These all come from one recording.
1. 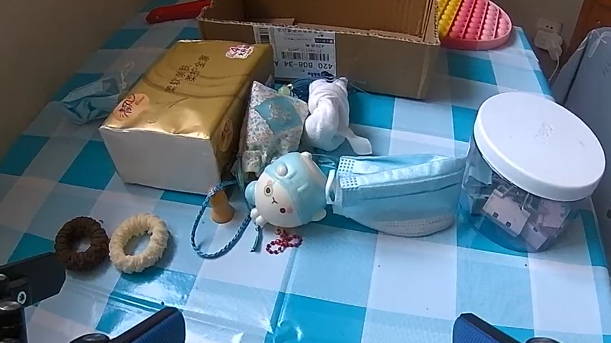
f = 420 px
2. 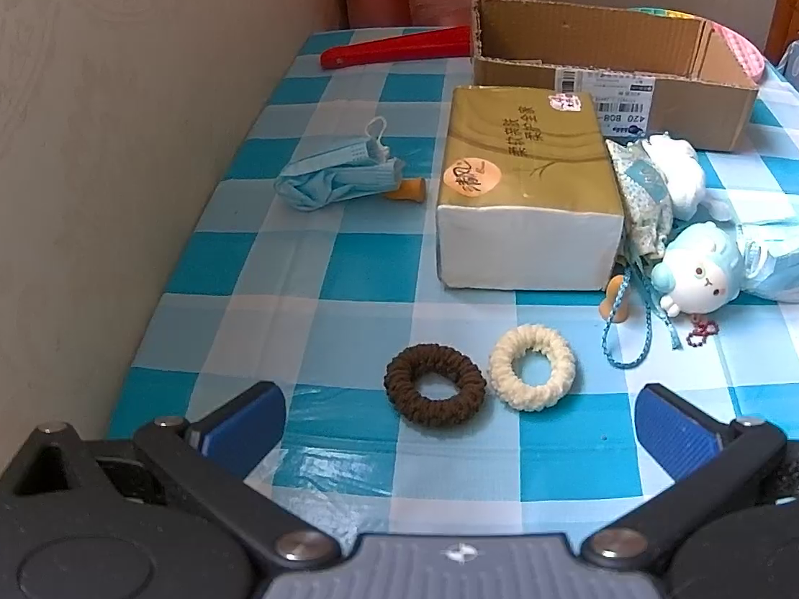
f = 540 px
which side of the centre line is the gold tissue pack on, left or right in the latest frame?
Right
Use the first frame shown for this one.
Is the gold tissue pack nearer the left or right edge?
Left
